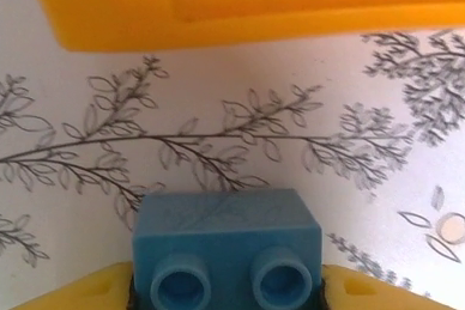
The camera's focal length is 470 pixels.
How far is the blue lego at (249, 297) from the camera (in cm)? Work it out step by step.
Actual size ≈ 3.1 cm
Edges: (135, 300), (321, 296)
Size in pixels = √((321 - 135)² + (300 - 296)²) = 186 px
Depth = focal length · actual size / size in pixels = 470 · 3.1 / 186 = 7.8 cm
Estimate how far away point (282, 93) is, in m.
0.095
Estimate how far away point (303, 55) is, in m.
0.094
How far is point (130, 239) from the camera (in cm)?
9.7
